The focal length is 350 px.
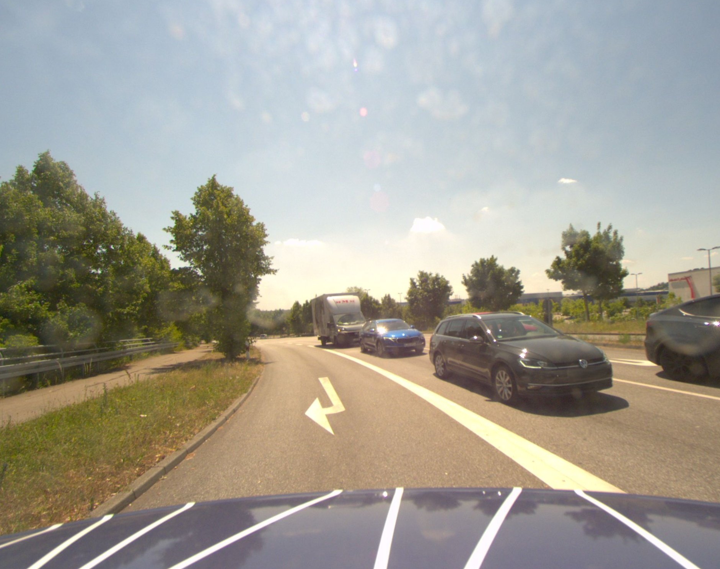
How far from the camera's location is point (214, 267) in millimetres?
17115

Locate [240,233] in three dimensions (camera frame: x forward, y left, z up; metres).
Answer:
(16.81, 5.26, 2.24)

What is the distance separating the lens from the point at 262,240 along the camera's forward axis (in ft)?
56.6

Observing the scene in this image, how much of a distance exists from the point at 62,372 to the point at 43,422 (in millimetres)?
7509

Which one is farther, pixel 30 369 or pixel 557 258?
pixel 557 258

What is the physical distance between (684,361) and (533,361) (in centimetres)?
303

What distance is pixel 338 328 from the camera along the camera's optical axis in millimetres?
20119

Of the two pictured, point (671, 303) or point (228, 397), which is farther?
point (671, 303)

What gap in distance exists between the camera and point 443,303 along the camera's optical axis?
4886 cm

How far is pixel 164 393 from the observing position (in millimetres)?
8036

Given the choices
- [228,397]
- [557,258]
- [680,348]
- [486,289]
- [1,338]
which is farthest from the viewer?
[486,289]

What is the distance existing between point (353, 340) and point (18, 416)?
13.5 metres

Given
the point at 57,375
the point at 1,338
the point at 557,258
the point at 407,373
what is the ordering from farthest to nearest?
the point at 557,258 → the point at 57,375 → the point at 1,338 → the point at 407,373

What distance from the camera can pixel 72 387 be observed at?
37.3ft

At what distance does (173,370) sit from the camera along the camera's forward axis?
14627 millimetres

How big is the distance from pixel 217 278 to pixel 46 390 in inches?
250

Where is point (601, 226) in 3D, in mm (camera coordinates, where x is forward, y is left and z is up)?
(26569, -19690, 4726)

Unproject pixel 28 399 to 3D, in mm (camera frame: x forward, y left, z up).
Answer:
(9680, 8293, -2975)

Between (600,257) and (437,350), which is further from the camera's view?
(600,257)

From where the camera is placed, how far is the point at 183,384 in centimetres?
963

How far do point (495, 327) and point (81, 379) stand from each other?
1424 centimetres

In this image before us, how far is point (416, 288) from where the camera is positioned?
50.6m

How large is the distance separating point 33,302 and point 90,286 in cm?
369
